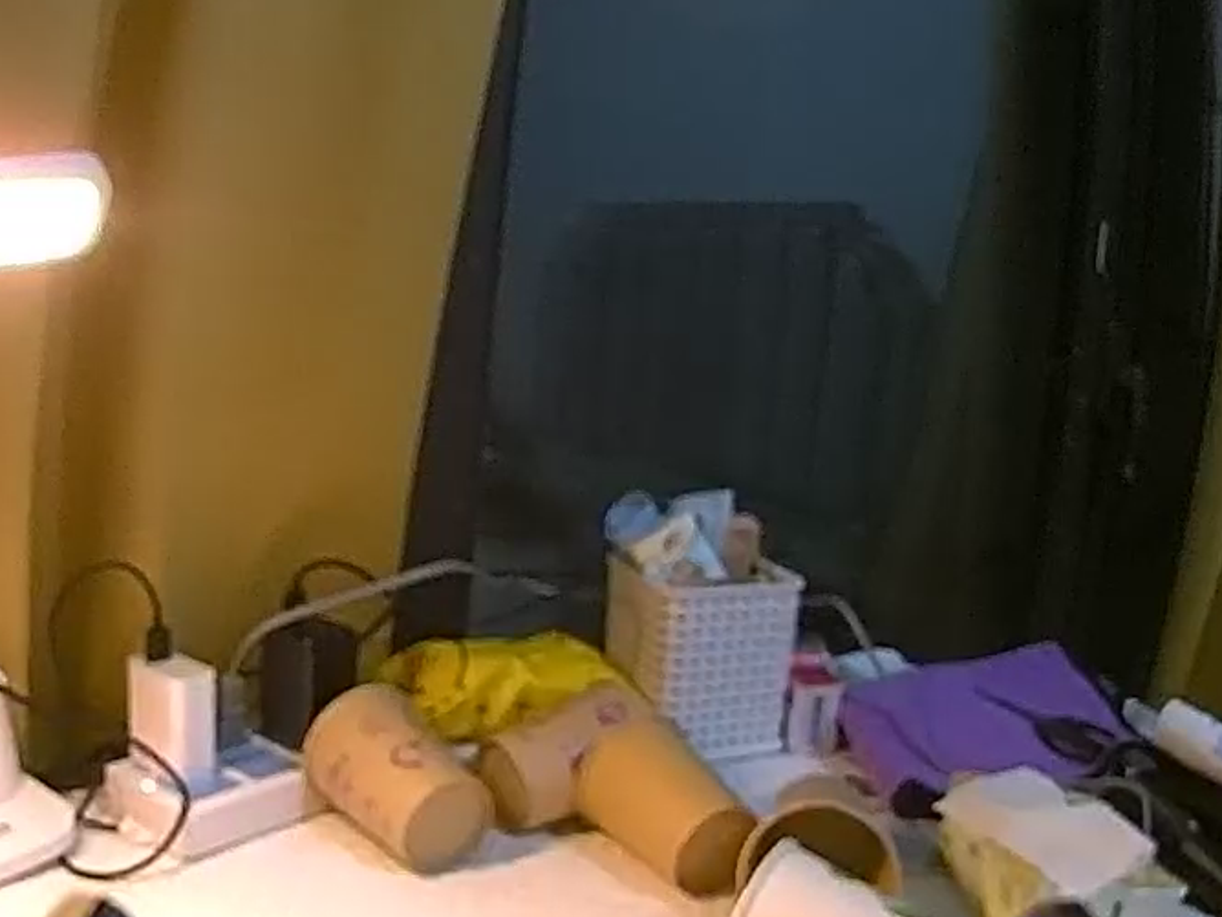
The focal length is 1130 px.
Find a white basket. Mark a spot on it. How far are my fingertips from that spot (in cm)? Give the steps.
Where the fingertips would meet: at (560, 905), depth: about 13.1 cm
White basket: at (710, 652), depth: about 67.7 cm
Forward = object depth - fingertip depth = 67.7 - 13.1 = 54.6 cm
Right of the fingertips: about 9.0 cm
Down from the fingertips: about -1.1 cm
Total distance = sqrt(forward^2 + right^2 + down^2) = sqrt(54.6^2 + 9.0^2 + (-1.1)^2) = 55.3 cm
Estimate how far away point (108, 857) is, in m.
0.51
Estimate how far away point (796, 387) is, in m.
1.11
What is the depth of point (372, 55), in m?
0.59
